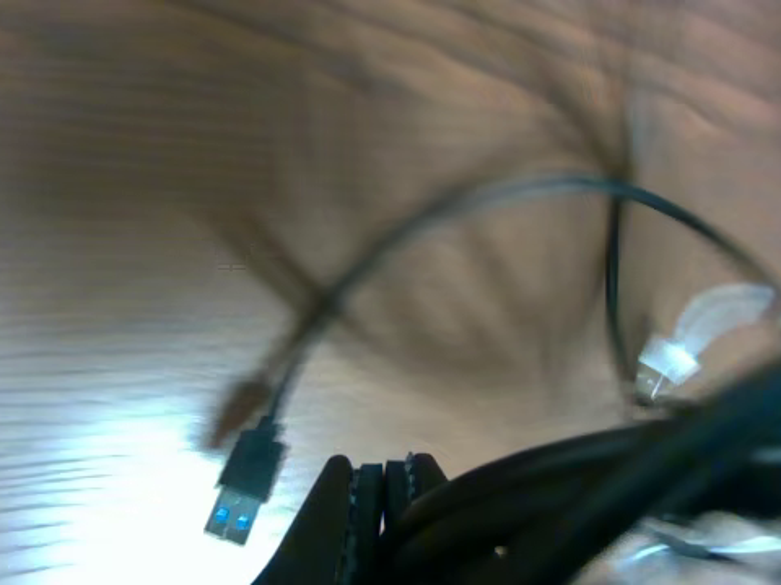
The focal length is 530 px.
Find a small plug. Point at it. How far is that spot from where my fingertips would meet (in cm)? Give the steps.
Where the fingertips would meet: pixel (371, 480), depth ≈ 9.5 cm
Small plug: pixel (248, 476), depth ≈ 16.8 cm
Forward = object depth - fingertip depth = 16.8 - 9.5 = 7.3 cm
Right of the fingertips ≈ -4.0 cm
Down from the fingertips ≈ 2.5 cm
Straight-line distance = √(forward² + right² + down²) = √(7.3² + (-4.0)² + 2.5²) = 8.7 cm
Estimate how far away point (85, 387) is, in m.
0.150
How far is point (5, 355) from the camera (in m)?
0.142
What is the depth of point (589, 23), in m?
0.211
